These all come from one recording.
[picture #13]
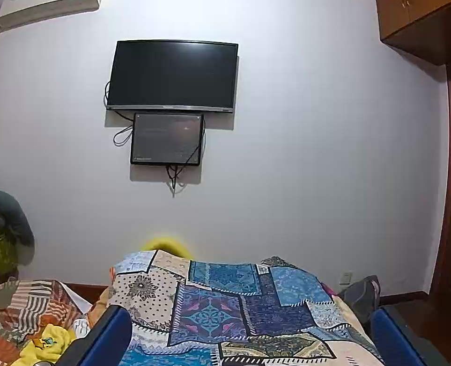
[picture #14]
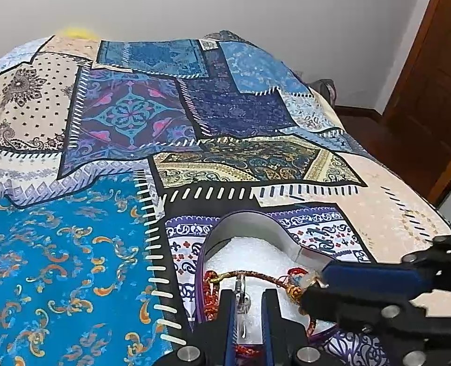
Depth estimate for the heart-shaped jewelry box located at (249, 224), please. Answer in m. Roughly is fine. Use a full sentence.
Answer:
The heart-shaped jewelry box located at (249, 224) lies at roughly 0.2 m from the camera.
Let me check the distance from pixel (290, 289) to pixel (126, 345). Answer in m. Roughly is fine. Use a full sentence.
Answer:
The distance separating pixel (290, 289) and pixel (126, 345) is roughly 0.1 m.
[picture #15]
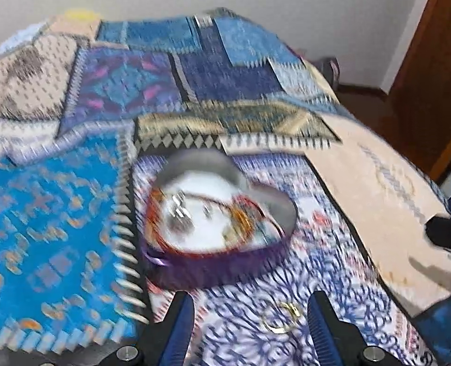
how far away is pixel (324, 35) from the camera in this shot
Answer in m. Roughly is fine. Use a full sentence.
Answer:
Relative to the camera, pixel (324, 35) sits at a depth of 1.5 m.
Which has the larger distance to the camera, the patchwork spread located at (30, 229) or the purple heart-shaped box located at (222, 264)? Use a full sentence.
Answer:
Of the patchwork spread located at (30, 229) and the purple heart-shaped box located at (222, 264), the more distant from the viewpoint is the patchwork spread.
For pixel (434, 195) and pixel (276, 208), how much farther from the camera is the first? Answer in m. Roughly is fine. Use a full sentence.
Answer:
Seen from the camera, pixel (434, 195) lies further off than pixel (276, 208) by about 0.1 m.
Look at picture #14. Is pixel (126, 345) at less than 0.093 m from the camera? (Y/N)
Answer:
N
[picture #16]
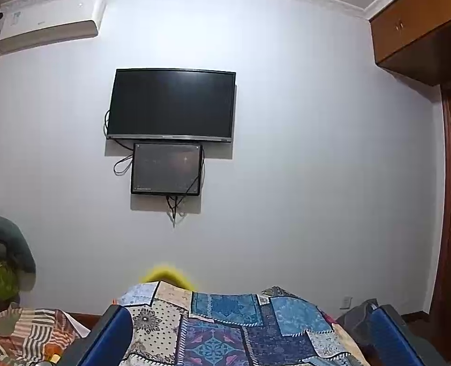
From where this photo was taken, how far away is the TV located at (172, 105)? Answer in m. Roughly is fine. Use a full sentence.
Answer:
The camera sees the TV located at (172, 105) at a depth of 1.6 m.
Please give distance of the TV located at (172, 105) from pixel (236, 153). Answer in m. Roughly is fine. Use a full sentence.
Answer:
The direct distance between the TV located at (172, 105) and pixel (236, 153) works out to 0.5 m.
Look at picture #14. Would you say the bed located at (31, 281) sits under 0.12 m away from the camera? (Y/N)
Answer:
N
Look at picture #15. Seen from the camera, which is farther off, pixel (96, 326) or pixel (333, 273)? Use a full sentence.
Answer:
For pixel (96, 326) versus pixel (333, 273), the deeper object is pixel (333, 273).
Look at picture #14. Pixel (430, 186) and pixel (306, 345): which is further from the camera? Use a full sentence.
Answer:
Ranking pixel (430, 186) and pixel (306, 345) by depth, the farther comes out as pixel (430, 186).
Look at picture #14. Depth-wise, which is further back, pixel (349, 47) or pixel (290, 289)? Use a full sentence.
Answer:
For pixel (349, 47) versus pixel (290, 289), the deeper object is pixel (349, 47).
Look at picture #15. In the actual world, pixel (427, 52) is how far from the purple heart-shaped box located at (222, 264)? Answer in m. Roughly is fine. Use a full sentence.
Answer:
Going straight from pixel (427, 52) to the purple heart-shaped box located at (222, 264) covers 2.1 m.
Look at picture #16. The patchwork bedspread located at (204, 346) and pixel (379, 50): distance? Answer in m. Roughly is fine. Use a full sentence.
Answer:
The vector from the patchwork bedspread located at (204, 346) to pixel (379, 50) has a length of 2.2 m.
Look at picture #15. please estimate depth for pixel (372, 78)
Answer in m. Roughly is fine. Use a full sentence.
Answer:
From the look of it, pixel (372, 78) is 1.9 m from the camera.
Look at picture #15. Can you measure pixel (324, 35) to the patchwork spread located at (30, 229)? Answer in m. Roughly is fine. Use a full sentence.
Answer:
The vector from pixel (324, 35) to the patchwork spread located at (30, 229) has a length of 1.8 m.
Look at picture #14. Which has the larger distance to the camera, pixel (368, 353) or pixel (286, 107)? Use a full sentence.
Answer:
Of pixel (368, 353) and pixel (286, 107), the one sitting further away is pixel (286, 107).
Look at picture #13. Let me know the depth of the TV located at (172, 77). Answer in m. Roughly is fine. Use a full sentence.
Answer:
The image puts the TV located at (172, 77) at a depth of 1.6 m.
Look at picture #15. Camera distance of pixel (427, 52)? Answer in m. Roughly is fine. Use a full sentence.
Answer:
From where the picture was taken, pixel (427, 52) is about 1.5 m away.
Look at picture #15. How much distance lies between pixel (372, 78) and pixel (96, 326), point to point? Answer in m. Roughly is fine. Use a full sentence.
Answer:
A string stretched from pixel (372, 78) to pixel (96, 326) would measure 2.3 m.
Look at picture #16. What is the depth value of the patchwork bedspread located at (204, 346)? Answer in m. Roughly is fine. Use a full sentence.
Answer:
The patchwork bedspread located at (204, 346) sits 0.7 m from the camera.
